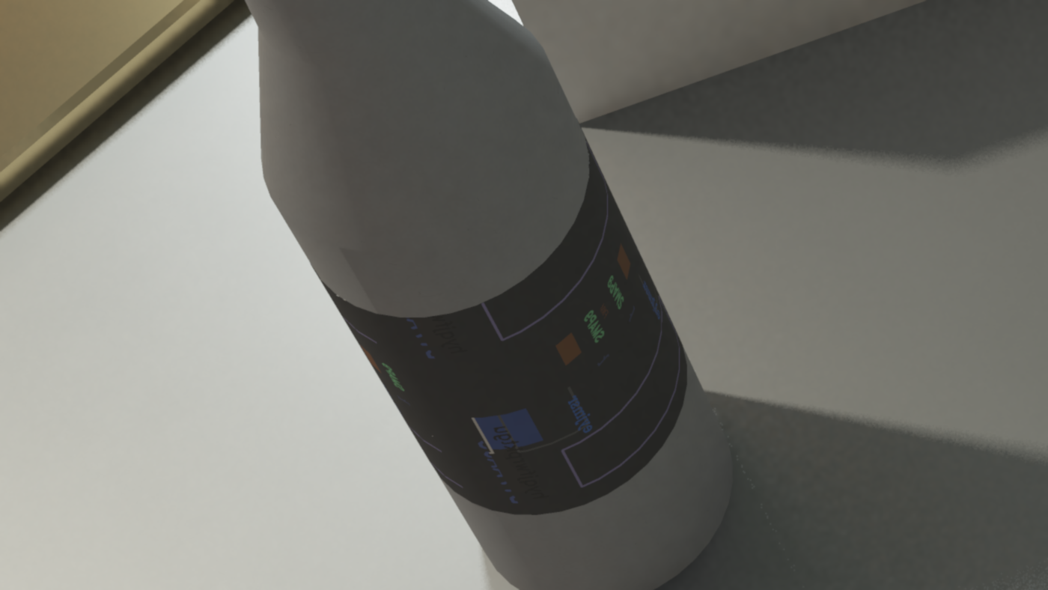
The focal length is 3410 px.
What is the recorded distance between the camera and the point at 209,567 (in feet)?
2.574

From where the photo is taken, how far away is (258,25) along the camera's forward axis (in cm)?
62.1

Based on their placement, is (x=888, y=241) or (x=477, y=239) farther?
(x=888, y=241)

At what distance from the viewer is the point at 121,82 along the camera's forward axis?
2.863 ft

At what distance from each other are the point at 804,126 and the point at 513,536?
0.138 metres

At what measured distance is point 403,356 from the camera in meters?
0.674

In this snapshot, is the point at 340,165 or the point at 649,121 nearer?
the point at 340,165

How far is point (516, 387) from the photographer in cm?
67.9

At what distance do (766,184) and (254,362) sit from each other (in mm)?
129

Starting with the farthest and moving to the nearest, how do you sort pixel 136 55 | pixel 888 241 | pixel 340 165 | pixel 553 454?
pixel 136 55 > pixel 888 241 > pixel 553 454 > pixel 340 165

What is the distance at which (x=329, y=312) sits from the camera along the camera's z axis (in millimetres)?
817

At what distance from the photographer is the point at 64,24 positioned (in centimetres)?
88.2

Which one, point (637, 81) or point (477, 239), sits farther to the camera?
point (637, 81)

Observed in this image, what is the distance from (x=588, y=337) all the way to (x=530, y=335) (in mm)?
16

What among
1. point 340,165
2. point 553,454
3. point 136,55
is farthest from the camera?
point 136,55

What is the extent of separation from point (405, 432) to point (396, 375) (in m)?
0.107

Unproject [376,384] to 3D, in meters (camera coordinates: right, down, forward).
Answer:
(-0.035, 0.021, 0.800)

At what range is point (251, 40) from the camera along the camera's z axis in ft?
2.874

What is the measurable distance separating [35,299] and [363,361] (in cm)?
9.5

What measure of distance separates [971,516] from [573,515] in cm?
8.7

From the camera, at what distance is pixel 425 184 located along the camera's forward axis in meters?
0.632

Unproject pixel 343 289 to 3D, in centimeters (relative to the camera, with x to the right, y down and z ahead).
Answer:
(-3.5, -0.1, 66.1)

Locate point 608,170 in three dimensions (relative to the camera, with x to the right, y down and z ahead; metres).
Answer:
(0.020, -0.030, 0.816)
